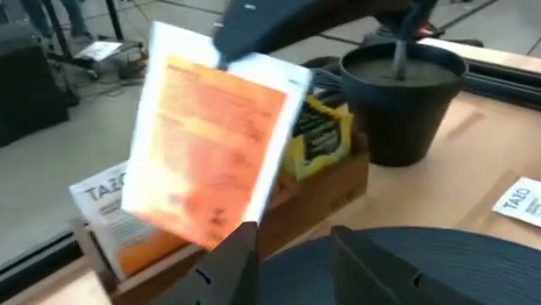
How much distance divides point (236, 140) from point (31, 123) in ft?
8.268

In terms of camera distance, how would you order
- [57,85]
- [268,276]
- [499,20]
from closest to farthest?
[268,276] → [57,85] → [499,20]

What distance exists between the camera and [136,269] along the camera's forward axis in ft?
0.949

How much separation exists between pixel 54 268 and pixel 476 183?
392 mm

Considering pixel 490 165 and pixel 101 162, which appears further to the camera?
pixel 101 162

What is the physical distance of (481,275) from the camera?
0.273 metres

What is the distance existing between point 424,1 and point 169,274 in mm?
218

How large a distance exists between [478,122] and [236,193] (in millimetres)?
414

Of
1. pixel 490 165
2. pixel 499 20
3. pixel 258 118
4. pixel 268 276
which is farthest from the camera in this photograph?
pixel 499 20

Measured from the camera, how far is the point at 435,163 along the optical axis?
0.399 metres

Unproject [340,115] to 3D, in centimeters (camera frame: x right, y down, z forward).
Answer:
(5.9, -3.1, 32.3)

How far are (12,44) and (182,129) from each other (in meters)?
2.450

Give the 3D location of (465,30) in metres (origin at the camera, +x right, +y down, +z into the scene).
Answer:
(1.524, -0.946, 3.006)

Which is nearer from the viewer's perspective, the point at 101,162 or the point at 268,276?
the point at 268,276

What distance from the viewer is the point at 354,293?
0.085 meters

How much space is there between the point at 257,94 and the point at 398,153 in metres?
0.282

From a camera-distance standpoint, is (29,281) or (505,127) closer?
(29,281)

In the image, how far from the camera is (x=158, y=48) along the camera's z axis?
152mm

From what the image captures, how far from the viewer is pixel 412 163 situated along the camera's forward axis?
1.303 ft

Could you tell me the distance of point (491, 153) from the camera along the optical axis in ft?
1.339

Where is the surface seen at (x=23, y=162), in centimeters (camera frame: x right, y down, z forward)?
(-135.6, 5.4, 203.0)

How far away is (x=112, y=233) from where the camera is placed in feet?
0.917

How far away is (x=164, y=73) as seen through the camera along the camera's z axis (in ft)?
0.498
